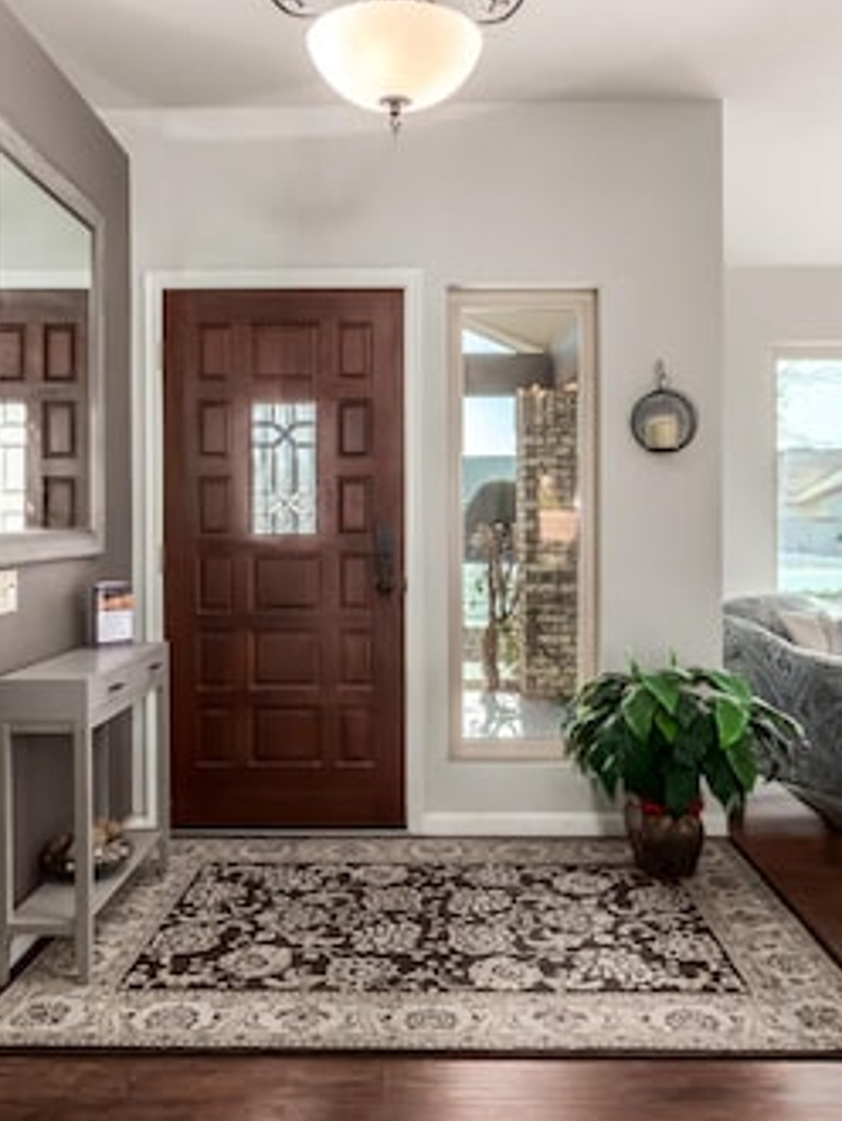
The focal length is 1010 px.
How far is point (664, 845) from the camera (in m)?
3.359
